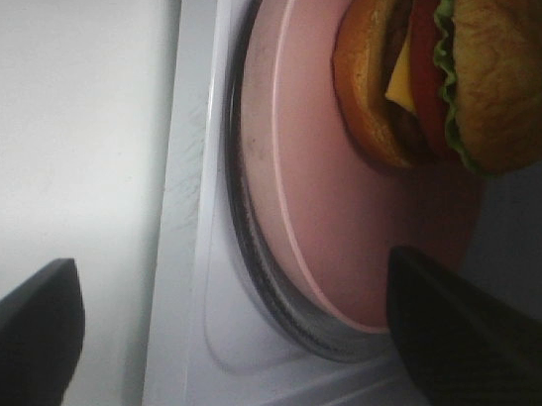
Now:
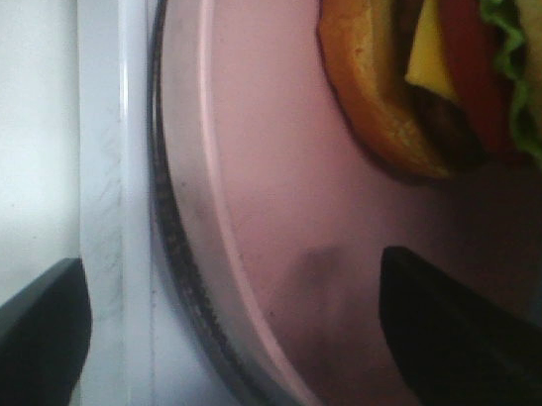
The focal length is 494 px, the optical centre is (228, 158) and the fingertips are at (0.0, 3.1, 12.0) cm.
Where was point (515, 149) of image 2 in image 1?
[447, 147]
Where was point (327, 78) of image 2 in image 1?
[335, 91]
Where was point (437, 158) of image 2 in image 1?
[401, 152]
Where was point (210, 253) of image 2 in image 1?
[264, 183]
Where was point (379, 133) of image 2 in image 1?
[365, 131]
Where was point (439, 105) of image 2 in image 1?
[404, 115]
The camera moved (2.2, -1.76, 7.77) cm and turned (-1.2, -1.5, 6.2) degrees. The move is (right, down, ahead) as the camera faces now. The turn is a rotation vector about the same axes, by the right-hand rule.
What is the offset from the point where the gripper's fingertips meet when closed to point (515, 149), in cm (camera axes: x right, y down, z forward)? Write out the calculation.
Same point in image 1: (447, 147)
Lens distortion: small
With the camera's turn undone = (447, 147) rotated by (1.2, 1.5, -6.2) degrees = (460, 112)
Disparity in x = 460 − 515 = -55 px
Pixels from centre = 460 − 228 = 232 px
Depth = (focal length × move right − pixels from centre × move ahead) / disparity = (494 × 2.2 − 232 × 7.77) / (-55) = (1086.8 − 1802.64) / (-55) = -715.84 / (-55) = 13.0 cm
Right of the camera = (x − centre x) × depth / focal length = (515 − 228) × 13.0 / 494 = 7.6 cm
Down from the camera = (y − centre y) × depth / focal length = (149 − 158) × 13.0 / 494 = -0.2 cm
From the fingertips = (right, down, depth) − fingertips = (7.6, -0.2, 13.0) − (0.0, 3.1, 12.0) = (7.6, -3.3, 1.0) cm
Between the fingers? no
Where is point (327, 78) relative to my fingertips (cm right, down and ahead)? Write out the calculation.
Same point in image 1: (335, 91)
Lens distortion: small, but the shift is too small to rely on once the turn is undone
Depth ≈ 16.9 cm
Right of the camera = (x − centre x) × depth / focal length = (327 − 228) × 16.9 / 494 = 3.4 cm
Down from the camera = (y − centre y) × depth / focal length = (78 − 158) × 16.9 / 494 = -2.7 cm
From the fingertips = (right, down, depth) − fingertips = (3.4, -2.7, 16.9) − (0.0, 3.1, 12.0) = (3.4, -5.8, 4.9) cm
Between the fingers? no
